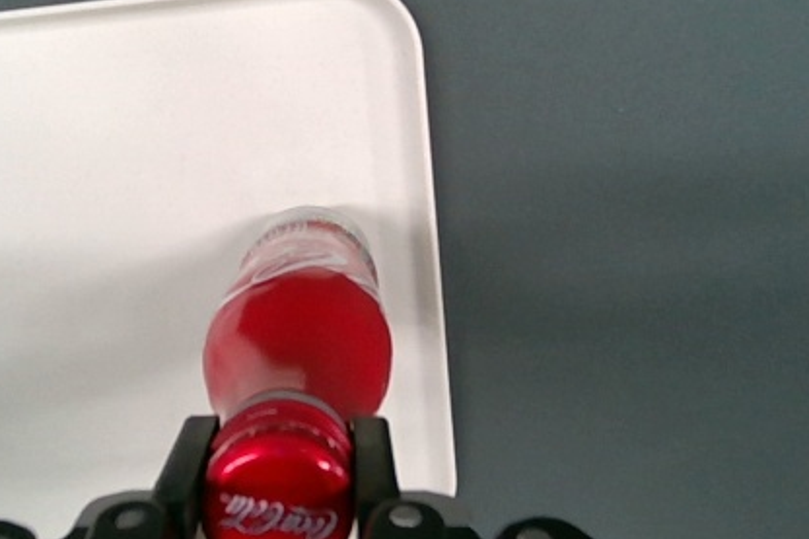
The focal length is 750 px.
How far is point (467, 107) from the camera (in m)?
0.330
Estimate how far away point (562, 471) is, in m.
0.367
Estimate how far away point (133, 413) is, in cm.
35.2
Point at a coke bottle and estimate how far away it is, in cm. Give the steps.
Location: (300, 345)
Edge pixels: (208, 392), (383, 395)
Span in pixels = √((383 - 208)² + (395 - 392)²) = 175 px
Actual span ≈ 4.3 cm
Distance from the camera = focal length · actual span / span in pixels = 750 · 4.3 / 175 = 18.4 cm
